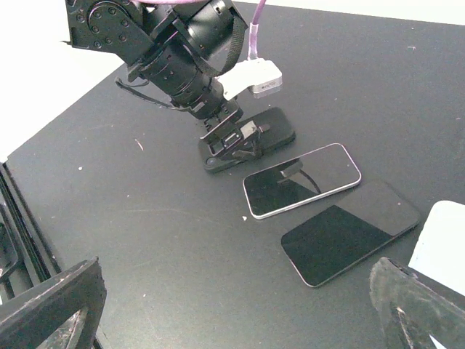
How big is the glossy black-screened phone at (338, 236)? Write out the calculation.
Actual span ≈ 14.7 cm
Edges: (293, 265), (401, 198)
Span in the image = √((401 - 293)² + (265 - 198)²) = 127 px
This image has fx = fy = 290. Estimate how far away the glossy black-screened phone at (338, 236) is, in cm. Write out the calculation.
Distance from the camera = focal length · actual span / span in the image = 290 · 14.7 / 127 = 33.6 cm
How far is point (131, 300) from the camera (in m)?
0.364
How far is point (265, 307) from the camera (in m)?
0.309
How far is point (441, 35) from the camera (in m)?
0.462
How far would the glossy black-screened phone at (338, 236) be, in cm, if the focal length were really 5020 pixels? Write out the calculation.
Distance from the camera = focal length · actual span / span in the image = 5020 · 14.7 / 127 = 581.1 cm
